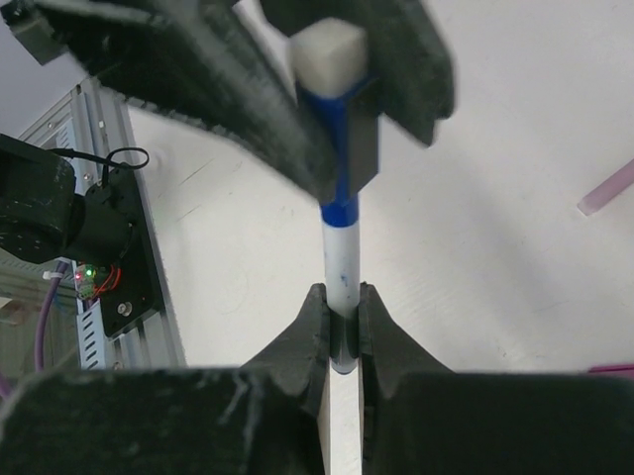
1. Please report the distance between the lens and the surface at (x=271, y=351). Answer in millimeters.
87
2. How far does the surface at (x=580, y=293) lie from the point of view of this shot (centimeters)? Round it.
25
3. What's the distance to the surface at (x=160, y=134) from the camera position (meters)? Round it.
0.51
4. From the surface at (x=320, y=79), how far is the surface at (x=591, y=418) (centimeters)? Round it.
6
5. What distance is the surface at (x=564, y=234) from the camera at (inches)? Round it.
10
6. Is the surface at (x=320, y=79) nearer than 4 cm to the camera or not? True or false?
False.
